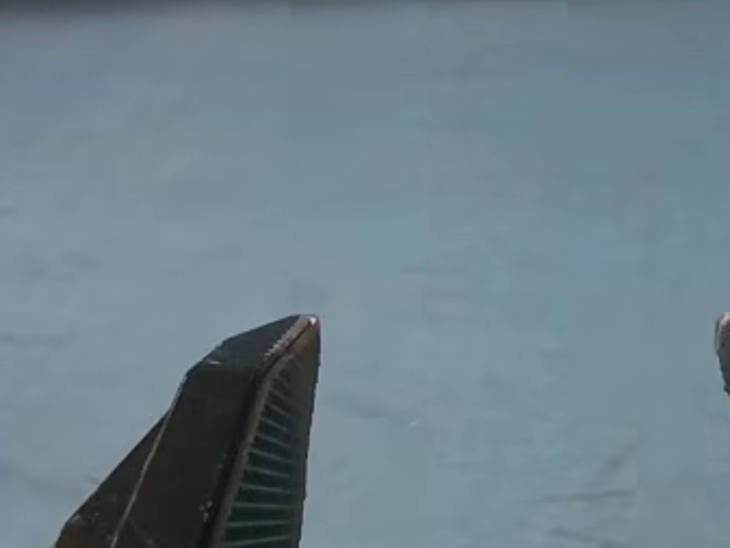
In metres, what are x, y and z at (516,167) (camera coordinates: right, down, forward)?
(0.056, -0.039, 0.310)

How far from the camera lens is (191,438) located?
7.7 centimetres

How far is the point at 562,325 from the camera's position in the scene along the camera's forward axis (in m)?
0.245

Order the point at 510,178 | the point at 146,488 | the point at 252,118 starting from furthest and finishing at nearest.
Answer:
1. the point at 252,118
2. the point at 510,178
3. the point at 146,488

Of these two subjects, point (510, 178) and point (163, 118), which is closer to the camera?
point (510, 178)

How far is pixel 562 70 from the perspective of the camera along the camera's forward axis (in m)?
0.356

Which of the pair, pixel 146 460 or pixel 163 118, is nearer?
pixel 146 460

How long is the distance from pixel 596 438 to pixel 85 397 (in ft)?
0.492

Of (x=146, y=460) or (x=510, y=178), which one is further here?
(x=510, y=178)

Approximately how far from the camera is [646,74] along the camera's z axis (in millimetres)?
342

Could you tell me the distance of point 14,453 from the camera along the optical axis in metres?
0.252

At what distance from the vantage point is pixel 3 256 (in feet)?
1.085

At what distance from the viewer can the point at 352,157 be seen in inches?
13.27

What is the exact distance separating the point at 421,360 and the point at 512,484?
51 millimetres

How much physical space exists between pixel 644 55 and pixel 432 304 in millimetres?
166

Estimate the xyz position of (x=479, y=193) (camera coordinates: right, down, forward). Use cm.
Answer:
(4.1, -2.9, 30.3)

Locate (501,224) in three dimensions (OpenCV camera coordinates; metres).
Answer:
(0.046, -0.017, 0.287)

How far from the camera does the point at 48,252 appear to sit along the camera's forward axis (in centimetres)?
32.7

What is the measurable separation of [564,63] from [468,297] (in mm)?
148

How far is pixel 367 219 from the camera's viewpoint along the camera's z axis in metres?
0.305

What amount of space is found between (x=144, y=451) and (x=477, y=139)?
10.56 inches

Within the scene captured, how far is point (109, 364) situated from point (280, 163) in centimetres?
11.2

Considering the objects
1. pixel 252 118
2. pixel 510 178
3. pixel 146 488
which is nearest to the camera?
pixel 146 488
